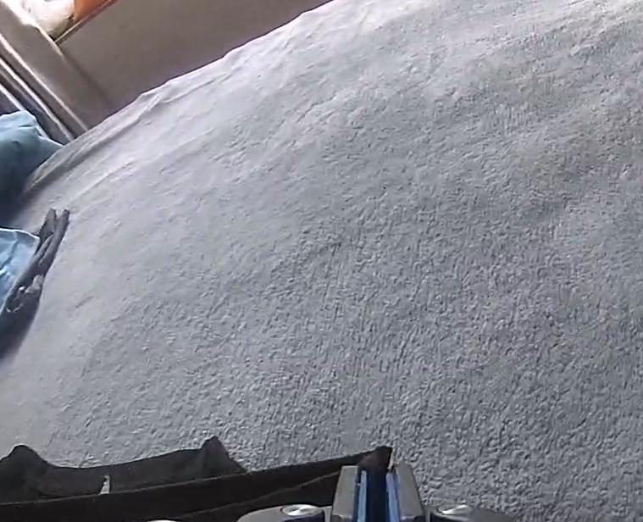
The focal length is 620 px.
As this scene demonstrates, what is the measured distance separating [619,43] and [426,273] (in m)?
0.217

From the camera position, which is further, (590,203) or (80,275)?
(80,275)

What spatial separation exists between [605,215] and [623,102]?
0.096 meters

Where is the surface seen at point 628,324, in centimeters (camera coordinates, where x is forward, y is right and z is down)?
(23.0, 12.0, 2.3)

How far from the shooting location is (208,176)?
22.48 inches

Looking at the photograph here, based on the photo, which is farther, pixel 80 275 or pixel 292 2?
pixel 292 2

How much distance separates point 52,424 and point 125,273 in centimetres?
14.9

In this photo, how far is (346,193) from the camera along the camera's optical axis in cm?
41.2

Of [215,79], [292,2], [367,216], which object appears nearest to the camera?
[367,216]

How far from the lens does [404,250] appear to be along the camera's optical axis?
1.114 ft

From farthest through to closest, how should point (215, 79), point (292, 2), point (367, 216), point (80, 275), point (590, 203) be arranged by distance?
point (292, 2) > point (215, 79) > point (80, 275) > point (367, 216) > point (590, 203)

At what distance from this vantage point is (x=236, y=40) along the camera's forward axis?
1587 millimetres

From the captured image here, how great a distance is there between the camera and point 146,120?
0.874m

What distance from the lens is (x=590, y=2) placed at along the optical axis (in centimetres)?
43.9

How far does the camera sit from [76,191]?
82.5 centimetres

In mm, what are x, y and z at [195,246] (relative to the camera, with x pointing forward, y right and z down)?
(482, -96, -12)

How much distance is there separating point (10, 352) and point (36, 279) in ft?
0.347

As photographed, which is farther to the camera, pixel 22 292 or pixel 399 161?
pixel 22 292

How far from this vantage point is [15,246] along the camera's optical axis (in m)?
0.737

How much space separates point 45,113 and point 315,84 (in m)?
1.216

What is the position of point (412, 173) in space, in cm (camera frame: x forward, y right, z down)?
(38.8, 5.5, -5.4)

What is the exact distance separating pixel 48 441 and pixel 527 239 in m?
0.341

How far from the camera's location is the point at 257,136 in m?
0.583
